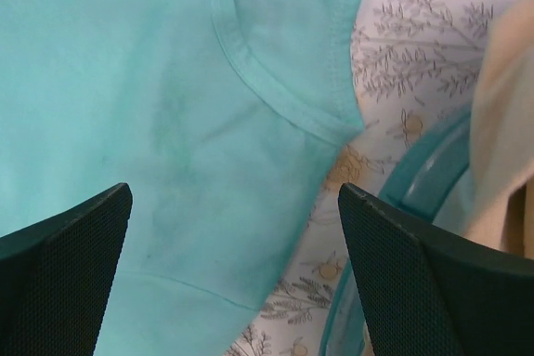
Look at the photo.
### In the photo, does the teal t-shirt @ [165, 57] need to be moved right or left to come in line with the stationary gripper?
right

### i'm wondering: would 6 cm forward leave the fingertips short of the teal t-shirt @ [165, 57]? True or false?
True

